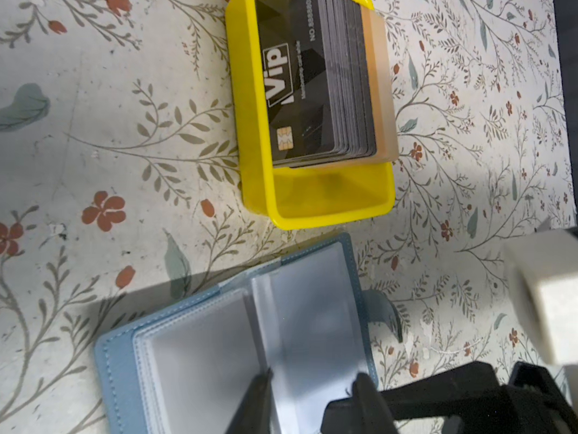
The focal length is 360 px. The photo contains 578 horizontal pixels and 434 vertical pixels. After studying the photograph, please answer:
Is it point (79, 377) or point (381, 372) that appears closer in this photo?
point (79, 377)

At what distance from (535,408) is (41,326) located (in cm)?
19.5

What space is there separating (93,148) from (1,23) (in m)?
0.06

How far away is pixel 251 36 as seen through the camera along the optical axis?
16.7 centimetres

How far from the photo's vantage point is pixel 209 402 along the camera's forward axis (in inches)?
6.66

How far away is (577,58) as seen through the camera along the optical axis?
567 millimetres

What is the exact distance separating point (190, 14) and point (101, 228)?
113mm

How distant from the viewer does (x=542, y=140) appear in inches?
18.91

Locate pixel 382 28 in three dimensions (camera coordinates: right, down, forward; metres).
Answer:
(0.058, -0.109, 0.214)

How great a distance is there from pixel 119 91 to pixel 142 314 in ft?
0.32

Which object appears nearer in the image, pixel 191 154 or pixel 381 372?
pixel 191 154

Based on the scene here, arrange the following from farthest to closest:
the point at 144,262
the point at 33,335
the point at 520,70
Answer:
the point at 520,70
the point at 144,262
the point at 33,335

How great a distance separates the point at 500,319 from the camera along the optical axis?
380 millimetres

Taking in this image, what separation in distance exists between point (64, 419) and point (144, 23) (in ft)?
0.55

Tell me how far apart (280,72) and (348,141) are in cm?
5.0

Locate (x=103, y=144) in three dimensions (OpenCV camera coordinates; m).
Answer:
(-0.083, -0.031, 0.166)

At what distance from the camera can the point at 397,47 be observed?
0.30m

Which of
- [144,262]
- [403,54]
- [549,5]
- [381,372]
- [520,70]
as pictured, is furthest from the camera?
[549,5]

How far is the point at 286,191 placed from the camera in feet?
0.73

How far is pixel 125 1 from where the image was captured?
0.566ft

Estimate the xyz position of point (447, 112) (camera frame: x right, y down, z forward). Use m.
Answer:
(0.154, -0.096, 0.340)

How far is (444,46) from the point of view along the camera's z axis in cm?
34.3

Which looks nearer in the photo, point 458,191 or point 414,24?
point 414,24
